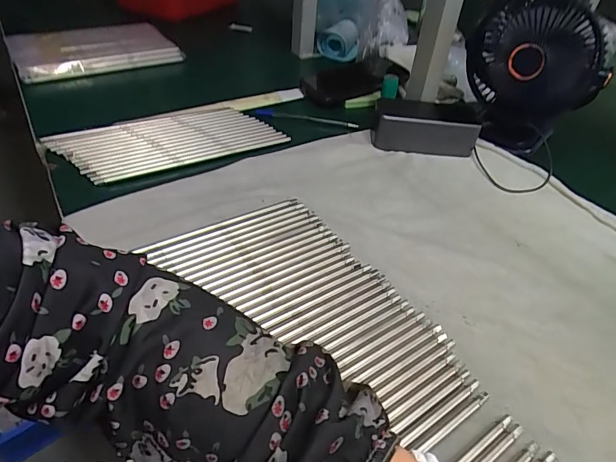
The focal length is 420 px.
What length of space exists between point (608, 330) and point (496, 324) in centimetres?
9.8

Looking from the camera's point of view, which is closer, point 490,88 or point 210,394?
point 210,394

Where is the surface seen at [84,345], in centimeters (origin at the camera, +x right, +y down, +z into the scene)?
(-10.6, 5.4, 20.3)

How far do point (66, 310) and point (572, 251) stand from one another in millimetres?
440

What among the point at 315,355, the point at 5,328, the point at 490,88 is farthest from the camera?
the point at 490,88

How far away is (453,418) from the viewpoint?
11.10 inches

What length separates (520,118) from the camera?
1.733 feet

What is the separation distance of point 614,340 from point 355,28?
786mm

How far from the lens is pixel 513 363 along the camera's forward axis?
32.3cm

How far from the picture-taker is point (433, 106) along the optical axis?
53.8 centimetres

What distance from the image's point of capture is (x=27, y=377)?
195mm

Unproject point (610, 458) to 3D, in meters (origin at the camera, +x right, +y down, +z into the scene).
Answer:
(0.203, 0.152, 0.275)

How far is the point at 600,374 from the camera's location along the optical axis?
318 mm

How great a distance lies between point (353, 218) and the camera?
433mm

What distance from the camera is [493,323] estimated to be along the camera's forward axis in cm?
34.9

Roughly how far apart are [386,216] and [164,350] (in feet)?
0.949

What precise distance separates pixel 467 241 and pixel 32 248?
1.184 ft

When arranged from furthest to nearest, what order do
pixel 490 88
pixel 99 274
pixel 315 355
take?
pixel 490 88, pixel 315 355, pixel 99 274

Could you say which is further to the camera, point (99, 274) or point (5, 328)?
point (99, 274)

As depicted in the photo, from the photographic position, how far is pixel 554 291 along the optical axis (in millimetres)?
378

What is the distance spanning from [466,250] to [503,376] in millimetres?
132

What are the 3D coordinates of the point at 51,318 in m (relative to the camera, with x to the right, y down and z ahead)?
(-0.115, 0.039, 0.192)

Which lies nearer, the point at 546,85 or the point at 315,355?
the point at 315,355
